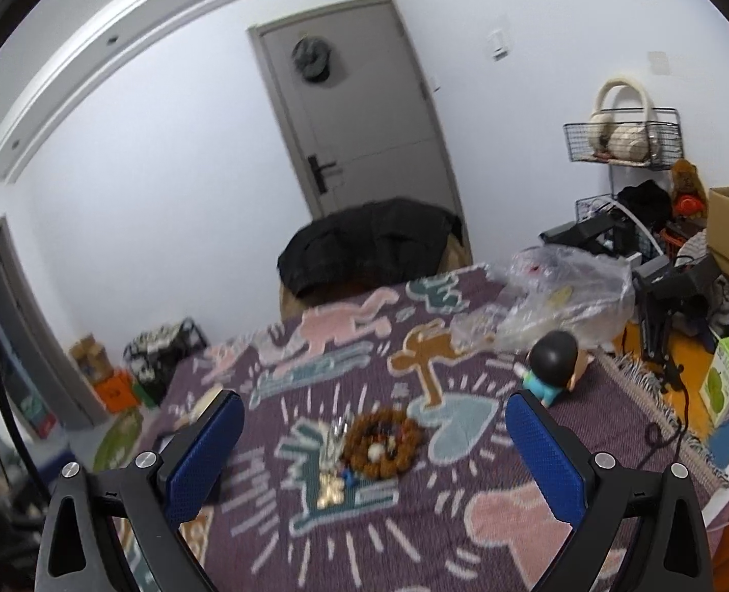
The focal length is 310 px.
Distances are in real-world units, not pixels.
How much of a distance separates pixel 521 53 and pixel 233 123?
4.940ft

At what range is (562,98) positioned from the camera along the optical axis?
63.7cm

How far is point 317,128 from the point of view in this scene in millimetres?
1576

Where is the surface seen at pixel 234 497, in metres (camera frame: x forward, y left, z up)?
(0.319, 0.170, -0.258)

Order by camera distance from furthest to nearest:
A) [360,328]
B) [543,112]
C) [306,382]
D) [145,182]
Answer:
[145,182]
[543,112]
[360,328]
[306,382]

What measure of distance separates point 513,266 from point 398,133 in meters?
1.475

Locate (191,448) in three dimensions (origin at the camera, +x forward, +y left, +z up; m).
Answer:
(0.070, 0.049, -0.042)

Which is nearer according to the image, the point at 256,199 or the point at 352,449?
the point at 352,449

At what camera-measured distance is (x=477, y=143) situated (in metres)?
1.303

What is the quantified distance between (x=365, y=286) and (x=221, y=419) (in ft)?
2.482

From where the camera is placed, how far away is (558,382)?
271 millimetres

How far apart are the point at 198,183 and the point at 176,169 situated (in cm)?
18.9

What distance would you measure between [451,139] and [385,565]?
1844 millimetres

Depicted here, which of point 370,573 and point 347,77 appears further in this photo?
point 347,77

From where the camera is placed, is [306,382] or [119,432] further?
[119,432]

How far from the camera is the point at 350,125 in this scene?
159.3cm

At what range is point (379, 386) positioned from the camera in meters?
0.441

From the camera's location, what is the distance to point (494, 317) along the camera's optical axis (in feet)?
1.438

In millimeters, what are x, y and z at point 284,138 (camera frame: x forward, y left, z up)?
(1574, 454, 887)

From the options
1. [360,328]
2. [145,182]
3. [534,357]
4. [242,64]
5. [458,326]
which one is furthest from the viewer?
[145,182]

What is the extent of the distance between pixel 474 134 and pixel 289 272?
1112 millimetres

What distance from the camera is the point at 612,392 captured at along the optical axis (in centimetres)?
27.1

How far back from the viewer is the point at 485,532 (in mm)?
206
